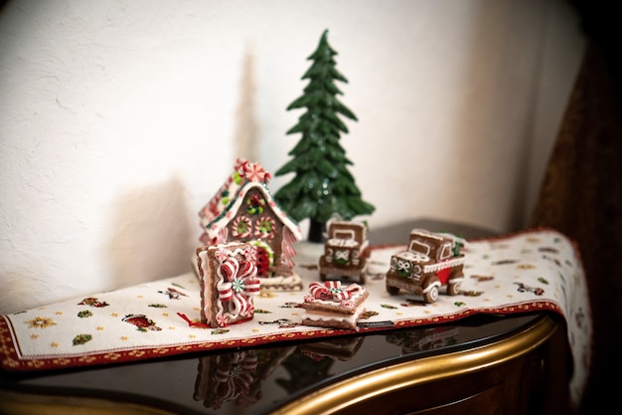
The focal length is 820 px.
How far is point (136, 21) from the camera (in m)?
0.897
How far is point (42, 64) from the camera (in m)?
0.826
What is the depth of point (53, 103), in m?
0.840
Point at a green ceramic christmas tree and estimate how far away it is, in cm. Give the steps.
Position in the image: (320, 151)
Edge pixels: (320, 241), (326, 30)
Apparent size = sqrt((326 - 320)^2 + (241 - 30)^2) = 211 px
Real size: about 26.5 cm
Distance = focal length * real size / apparent size = 820 * 26.5 / 211 = 103.0 cm
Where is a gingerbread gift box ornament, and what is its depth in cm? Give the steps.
Position in the image: (228, 283)
Edge pixels: (225, 326), (230, 243)
Apparent size = sqrt((230 - 225)^2 + (326 - 243)^2) = 83 px
Real size: about 8.0 cm
Distance = focal length * real size / apparent size = 820 * 8.0 / 83 = 79.0 cm
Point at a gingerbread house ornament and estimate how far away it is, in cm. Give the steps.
Position in the image: (253, 225)
Edge pixels: (226, 180), (295, 290)
Apparent size = sqrt((295 - 226)^2 + (290 - 180)^2) = 130 px
Real size: about 14.2 cm
Distance = focal length * real size / apparent size = 820 * 14.2 / 130 = 89.6 cm
